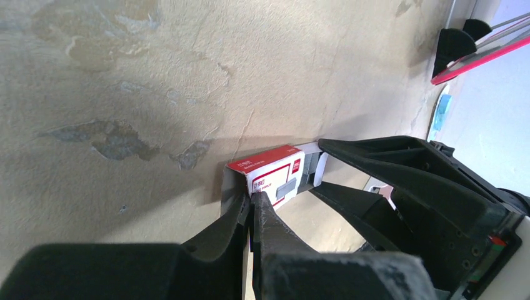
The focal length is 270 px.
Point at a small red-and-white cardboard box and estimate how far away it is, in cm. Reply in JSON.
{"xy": [280, 172], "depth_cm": 16.9}
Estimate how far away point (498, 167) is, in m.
0.650
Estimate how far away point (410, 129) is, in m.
0.456
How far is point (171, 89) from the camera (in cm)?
11.8
